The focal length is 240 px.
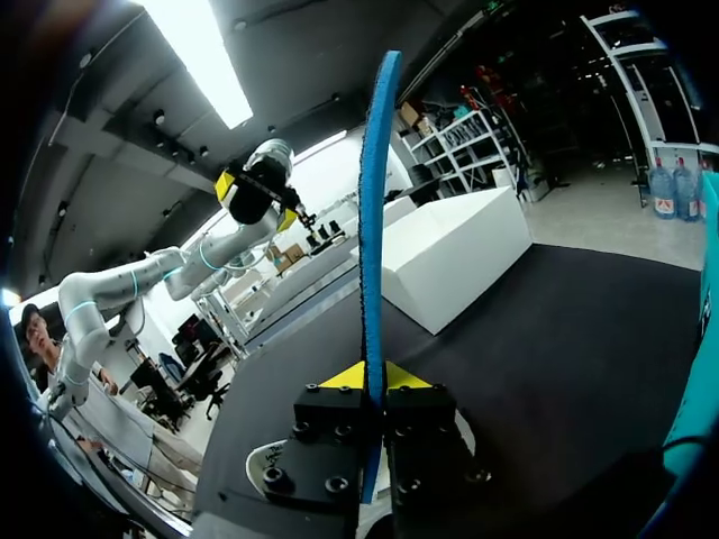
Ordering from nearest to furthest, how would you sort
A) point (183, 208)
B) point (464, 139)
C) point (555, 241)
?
point (555, 241)
point (464, 139)
point (183, 208)

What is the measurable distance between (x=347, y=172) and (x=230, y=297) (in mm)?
3483

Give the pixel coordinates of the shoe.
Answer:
(257, 464)

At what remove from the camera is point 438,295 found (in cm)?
37.7

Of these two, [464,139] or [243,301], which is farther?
[243,301]

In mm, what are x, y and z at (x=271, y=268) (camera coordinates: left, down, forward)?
(2051, -146, 4283)

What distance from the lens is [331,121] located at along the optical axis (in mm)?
4193

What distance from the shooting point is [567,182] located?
7.452ft

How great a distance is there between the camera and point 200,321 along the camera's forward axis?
1.770 m

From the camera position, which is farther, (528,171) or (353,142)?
(353,142)

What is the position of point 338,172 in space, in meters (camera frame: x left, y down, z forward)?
(0.779, -2.137, 4.480)

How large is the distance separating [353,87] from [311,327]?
5.076 m

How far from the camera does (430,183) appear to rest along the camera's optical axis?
3233 mm

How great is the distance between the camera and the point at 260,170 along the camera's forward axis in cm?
31.5

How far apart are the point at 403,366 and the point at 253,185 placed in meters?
0.379

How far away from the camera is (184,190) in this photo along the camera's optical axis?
3.351 m

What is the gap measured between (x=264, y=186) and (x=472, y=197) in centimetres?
42.8

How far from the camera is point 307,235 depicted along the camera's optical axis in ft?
14.364

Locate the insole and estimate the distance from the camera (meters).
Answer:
[373,202], 0.075 meters
